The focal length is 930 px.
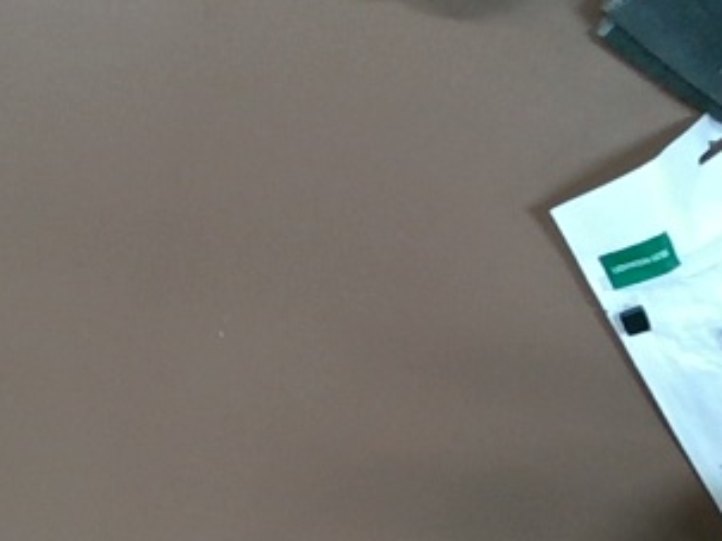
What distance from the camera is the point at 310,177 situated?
0.544 meters

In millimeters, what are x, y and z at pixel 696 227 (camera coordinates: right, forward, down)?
(192, 560, -24)

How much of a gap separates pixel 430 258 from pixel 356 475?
0.478ft

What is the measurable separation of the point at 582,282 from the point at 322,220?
16.0 centimetres

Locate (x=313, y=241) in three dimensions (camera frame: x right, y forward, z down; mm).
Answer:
(-29, 552, -17)

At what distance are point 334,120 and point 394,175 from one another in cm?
4.7

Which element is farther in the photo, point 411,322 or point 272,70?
point 411,322

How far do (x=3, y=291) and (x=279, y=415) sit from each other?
0.612 ft

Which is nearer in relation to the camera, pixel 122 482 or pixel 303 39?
pixel 303 39

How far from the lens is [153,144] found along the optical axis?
20.94 inches

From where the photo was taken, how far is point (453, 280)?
1.848 feet

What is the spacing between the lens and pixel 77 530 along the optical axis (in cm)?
57.6

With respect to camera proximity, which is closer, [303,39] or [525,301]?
[303,39]

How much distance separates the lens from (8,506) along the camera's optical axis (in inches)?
22.40

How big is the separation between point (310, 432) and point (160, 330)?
0.373ft

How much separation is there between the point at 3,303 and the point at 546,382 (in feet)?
1.105

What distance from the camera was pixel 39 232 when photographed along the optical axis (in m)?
0.536

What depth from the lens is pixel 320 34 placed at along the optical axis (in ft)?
1.734

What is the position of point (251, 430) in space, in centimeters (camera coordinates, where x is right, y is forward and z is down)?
(-6.9, 57.2, 10.0)

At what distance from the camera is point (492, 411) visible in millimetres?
582

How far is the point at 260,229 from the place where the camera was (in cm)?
54.7
